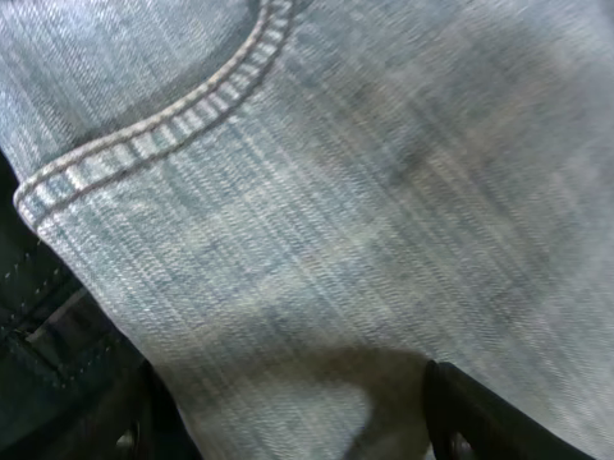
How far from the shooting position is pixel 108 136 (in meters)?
0.098

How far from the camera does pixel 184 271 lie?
0.094m

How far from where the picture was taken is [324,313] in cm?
9.8

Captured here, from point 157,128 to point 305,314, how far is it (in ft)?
0.186

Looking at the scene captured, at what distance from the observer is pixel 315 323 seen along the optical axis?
9.7 centimetres

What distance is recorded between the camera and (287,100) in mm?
104

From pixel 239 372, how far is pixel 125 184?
5.1 cm

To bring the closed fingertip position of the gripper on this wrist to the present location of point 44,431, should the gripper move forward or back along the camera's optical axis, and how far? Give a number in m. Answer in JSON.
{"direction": "back", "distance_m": 0.035}

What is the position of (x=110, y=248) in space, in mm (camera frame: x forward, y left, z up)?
(94, 45, -4)

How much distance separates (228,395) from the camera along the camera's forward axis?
9.5 centimetres

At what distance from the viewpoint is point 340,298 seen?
9.9 cm

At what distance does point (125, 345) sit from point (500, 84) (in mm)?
120

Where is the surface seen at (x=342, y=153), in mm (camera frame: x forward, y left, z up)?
(104, -9, 19)

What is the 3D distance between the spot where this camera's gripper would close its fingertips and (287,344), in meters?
0.008

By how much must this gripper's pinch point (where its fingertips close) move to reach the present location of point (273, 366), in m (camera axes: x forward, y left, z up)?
(0.001, 0.006, 0.003)

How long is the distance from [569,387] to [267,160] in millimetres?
93

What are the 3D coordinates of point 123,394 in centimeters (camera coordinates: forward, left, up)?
(7.6, 3.4, -3.0)

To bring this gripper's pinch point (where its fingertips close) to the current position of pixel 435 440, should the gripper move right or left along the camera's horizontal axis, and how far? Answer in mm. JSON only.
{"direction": "right", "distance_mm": 30}

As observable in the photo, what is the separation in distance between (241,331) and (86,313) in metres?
0.043

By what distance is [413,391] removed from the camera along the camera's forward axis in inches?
3.96

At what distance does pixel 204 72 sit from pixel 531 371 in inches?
4.33

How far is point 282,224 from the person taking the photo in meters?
0.099
